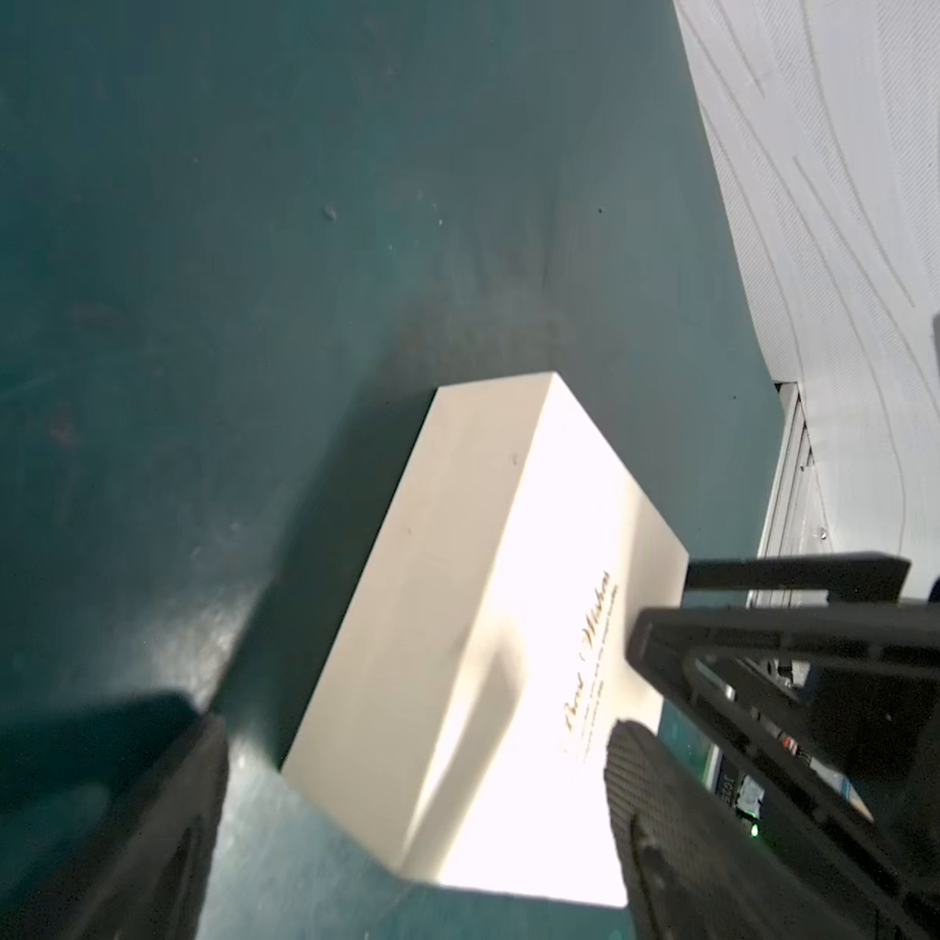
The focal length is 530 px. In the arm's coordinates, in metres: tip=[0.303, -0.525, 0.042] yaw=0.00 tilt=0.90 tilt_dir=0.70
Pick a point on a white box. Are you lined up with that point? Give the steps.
White box: pixel (475, 690)
Spot straight below the gripper: (419, 752)
Gap right in the picture ≈ 0.007 m
Gap up in the picture ≈ 0.010 m
Picture right, in the arm's axes = (cos(yaw), sin(yaw)) = (cos(0.00), sin(0.00)) = (1.000, 0.000)
Picture up, in the arm's axes = (-sin(yaw), cos(yaw)) = (0.000, 1.000)
Move = gap right · picture right + gap up · picture up = 0.007 · (1.000, 0.000) + 0.010 · (0.000, 1.000) = (0.007, 0.010) m
Goal = tip + move = (0.303, -0.525) + (0.007, 0.010) = (0.310, -0.515) m
Length of the move = √(0.007² + 0.010²) = 0.012 m
Lined up (within 0.02 m)? 0.012 < 0.02, so yes
